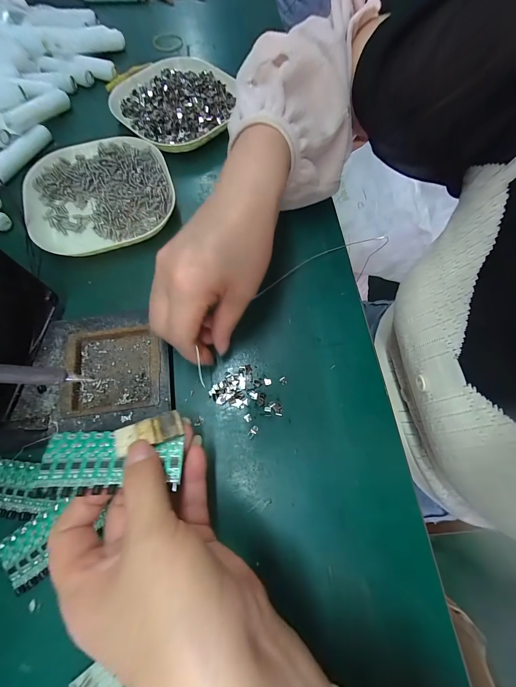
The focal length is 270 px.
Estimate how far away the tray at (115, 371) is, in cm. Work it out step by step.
Endpoints: (40, 363), (169, 363)
True span: about 10.6 cm
Span in pixels = 169 - 40 = 129 px
Distance = focal length * true span / span in pixels = 270 * 10.6 / 129 = 22.2 cm
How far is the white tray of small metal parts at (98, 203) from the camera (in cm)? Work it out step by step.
Endpoints: (22, 196), (175, 196)
True span: about 15.7 cm
Span in pixels = 175 - 22 = 153 px
Distance = focal length * true span / span in pixels = 270 * 15.7 / 153 = 27.7 cm
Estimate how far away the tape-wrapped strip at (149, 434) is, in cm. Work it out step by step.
Endpoints: (115, 448), (183, 422)
True span: about 4.6 cm
Span in pixels = sqrt((183 - 115)^2 + (448 - 422)^2) = 73 px
Distance = focal length * true span / span in pixels = 270 * 4.6 / 73 = 17.0 cm
